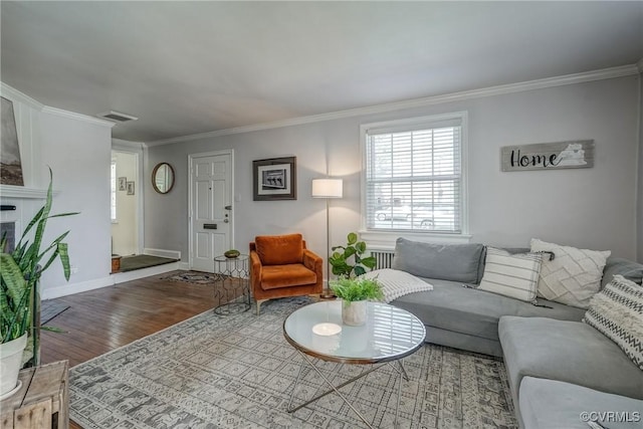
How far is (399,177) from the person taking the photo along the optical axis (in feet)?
11.8

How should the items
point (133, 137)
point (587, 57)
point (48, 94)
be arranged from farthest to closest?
point (133, 137) → point (48, 94) → point (587, 57)

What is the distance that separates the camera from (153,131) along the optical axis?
4.80 meters

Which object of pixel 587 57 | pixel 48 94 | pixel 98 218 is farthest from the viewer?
pixel 98 218

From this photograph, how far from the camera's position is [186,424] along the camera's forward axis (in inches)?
62.2

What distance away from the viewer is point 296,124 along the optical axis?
13.8ft

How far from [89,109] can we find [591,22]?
5016mm

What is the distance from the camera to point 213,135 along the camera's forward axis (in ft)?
16.2

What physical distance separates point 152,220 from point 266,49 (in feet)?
15.2

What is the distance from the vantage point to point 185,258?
209 inches

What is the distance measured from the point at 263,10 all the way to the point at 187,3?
0.45 metres

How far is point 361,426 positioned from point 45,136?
468 centimetres

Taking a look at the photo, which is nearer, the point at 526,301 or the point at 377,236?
the point at 526,301

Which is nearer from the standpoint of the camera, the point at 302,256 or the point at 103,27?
the point at 103,27

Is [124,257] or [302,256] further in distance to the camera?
[124,257]

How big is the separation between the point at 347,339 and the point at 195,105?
3.29m

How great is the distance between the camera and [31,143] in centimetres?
343

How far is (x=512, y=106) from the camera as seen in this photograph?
3047 millimetres

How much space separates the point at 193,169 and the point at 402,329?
4643mm

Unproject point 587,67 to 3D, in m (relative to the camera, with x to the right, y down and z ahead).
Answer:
(2.38, -1.32, 2.64)

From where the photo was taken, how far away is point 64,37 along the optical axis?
2141 mm

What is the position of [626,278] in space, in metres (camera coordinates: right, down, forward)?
(1.91, 0.40, 1.85)

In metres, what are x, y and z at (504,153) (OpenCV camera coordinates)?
(1.91, -0.64, 3.07)
